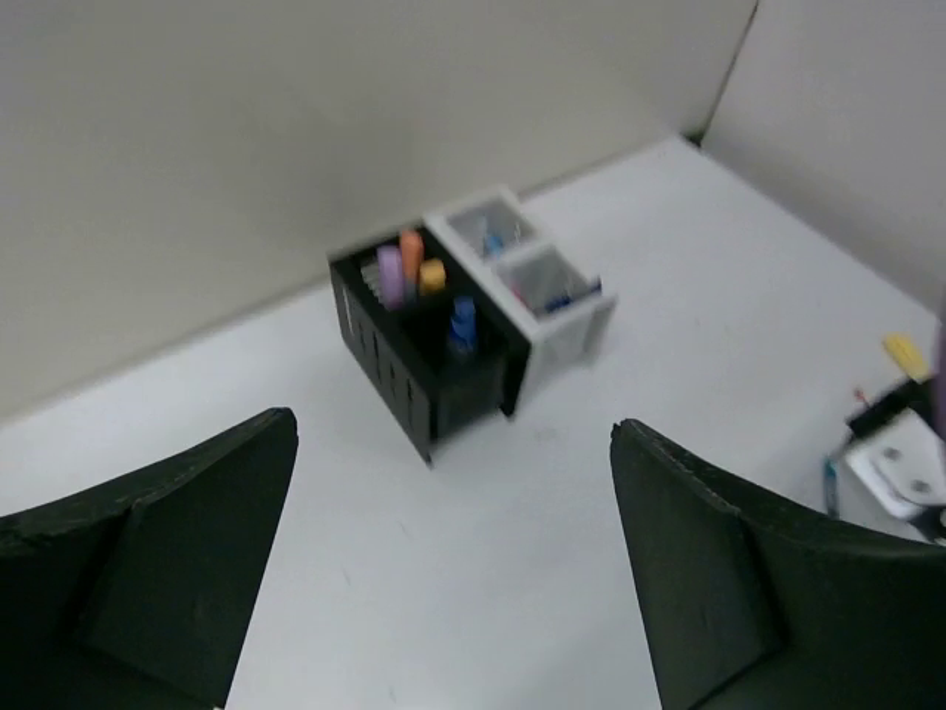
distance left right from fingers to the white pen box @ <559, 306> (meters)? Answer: For the white pen box @ <559, 306>: 0.089 m to the right.
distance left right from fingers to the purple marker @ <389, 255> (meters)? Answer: For the purple marker @ <389, 255>: 0.079 m to the left.
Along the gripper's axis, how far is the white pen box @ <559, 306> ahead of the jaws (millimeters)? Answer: It's 327 mm.
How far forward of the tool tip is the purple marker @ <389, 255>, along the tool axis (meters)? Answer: 0.359 m forward.
